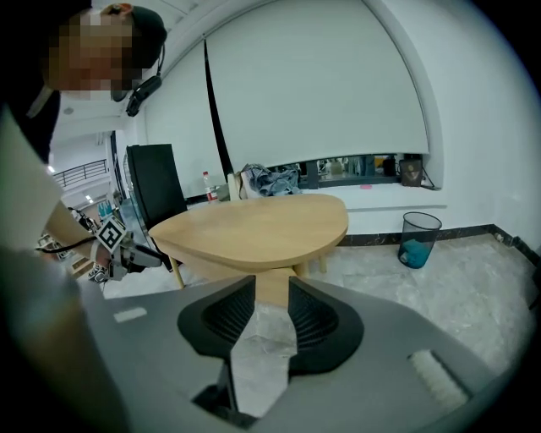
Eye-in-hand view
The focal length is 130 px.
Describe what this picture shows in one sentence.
A fisheye view past a black gripper shows a light wooden table in a white room, with a large window covered by pale blinds, a wastebasket on the floor and a person wearing a dark cap on the left.
Estimate depth: the table seen at 263,223. Give it in millimeters.
346 mm
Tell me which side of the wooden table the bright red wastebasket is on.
The wastebasket is to the right of the table, but it's dark with something blue inside, not bright red.
I want to know how far pixel 210,201 is from the camera. Give it in millimeters.
779 mm
The point seen at 155,189 is how far from the camera (millimeters)?
785 mm
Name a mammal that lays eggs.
The platypus is a mammal that lays eggs.
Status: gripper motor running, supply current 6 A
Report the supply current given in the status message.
6 A
